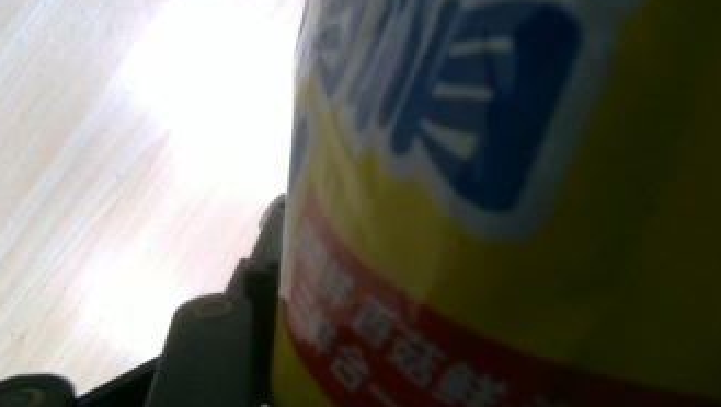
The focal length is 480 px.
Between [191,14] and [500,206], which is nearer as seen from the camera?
[500,206]

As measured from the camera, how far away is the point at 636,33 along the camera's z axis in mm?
46

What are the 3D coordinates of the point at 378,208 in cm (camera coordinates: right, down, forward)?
(0.2, 0.1, 6.1)

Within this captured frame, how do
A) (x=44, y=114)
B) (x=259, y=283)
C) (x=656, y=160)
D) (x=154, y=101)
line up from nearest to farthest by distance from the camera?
1. (x=656, y=160)
2. (x=259, y=283)
3. (x=44, y=114)
4. (x=154, y=101)

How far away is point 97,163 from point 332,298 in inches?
9.46

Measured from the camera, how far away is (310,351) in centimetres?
6.8

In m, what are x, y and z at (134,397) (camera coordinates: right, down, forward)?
(-0.037, 0.032, 0.078)

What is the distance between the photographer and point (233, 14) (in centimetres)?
27.4

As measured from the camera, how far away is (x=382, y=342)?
0.199 ft

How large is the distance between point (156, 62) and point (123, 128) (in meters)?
0.041

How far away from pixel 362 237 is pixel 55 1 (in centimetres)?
18.5

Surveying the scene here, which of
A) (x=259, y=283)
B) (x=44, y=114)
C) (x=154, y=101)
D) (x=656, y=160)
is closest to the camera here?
(x=656, y=160)

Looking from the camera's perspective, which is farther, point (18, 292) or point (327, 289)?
point (18, 292)

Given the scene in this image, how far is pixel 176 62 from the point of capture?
259mm

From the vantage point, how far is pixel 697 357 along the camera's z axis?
0.053 metres

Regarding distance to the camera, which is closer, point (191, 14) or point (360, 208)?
point (360, 208)

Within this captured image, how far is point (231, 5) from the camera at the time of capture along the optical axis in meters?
0.268

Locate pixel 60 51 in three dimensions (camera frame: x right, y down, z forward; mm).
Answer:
(-125, -63, 194)

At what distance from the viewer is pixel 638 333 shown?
0.172ft

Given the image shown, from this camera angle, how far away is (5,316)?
27.6 cm

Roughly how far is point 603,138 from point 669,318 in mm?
21

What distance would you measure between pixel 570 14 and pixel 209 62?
270 mm

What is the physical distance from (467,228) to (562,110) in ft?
0.052
